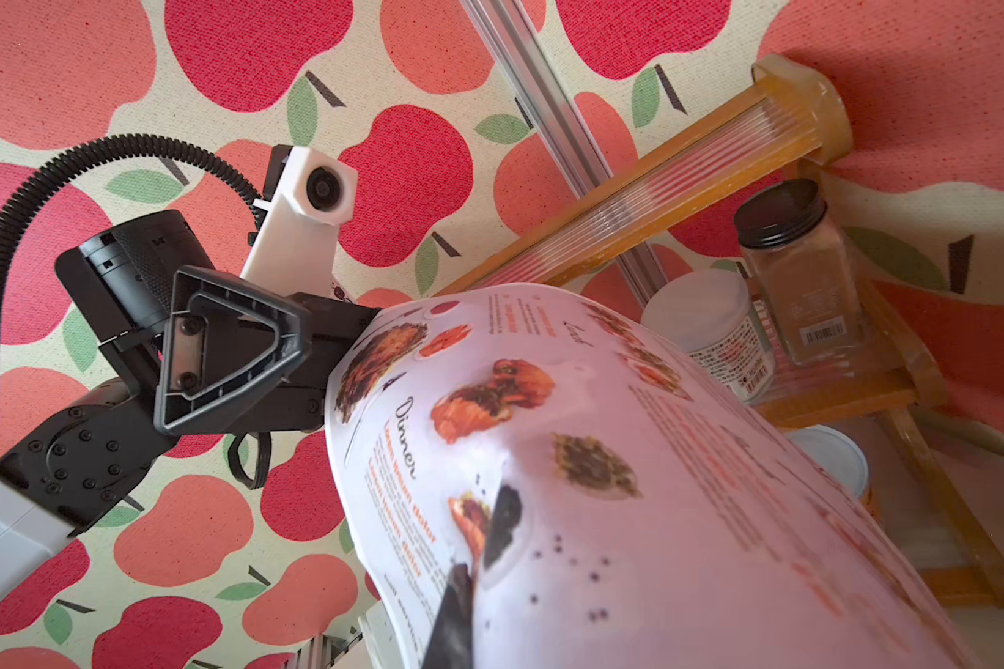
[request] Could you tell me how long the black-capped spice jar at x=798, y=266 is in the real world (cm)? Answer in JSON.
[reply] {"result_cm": 10.6}
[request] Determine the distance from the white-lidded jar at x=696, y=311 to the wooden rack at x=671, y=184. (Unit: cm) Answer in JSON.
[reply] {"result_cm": 8.0}
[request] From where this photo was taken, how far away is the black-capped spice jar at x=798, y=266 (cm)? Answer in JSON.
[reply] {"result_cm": 24.0}
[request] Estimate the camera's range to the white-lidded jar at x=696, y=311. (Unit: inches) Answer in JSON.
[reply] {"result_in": 10.9}
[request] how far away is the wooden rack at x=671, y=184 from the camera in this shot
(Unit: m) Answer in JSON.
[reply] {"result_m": 0.272}
